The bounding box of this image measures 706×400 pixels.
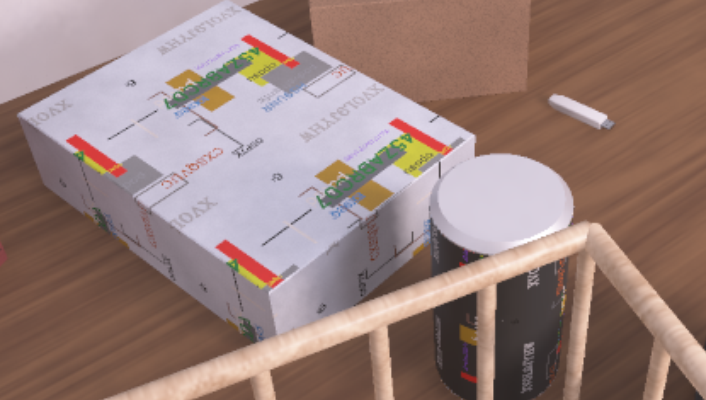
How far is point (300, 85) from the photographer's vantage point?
0.650 meters

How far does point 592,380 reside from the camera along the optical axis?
546 mm

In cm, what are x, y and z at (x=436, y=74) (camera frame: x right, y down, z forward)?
(5.6, -8.4, 70.7)

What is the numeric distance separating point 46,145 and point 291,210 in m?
0.164

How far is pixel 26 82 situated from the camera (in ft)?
2.985

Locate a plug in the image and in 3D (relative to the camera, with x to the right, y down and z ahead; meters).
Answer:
(580,113), at (0.151, -0.058, 0.693)

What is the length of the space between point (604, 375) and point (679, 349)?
19.1cm

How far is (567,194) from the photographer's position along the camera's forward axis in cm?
47.5

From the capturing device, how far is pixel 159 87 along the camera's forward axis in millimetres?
658

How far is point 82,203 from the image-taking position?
2.153 ft

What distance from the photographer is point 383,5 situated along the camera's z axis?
0.667 meters

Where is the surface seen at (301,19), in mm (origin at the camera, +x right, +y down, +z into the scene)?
(-37, -135, 804)

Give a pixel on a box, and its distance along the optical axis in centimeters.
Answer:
[424, 11], 67.2 centimeters

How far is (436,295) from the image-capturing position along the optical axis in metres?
0.390
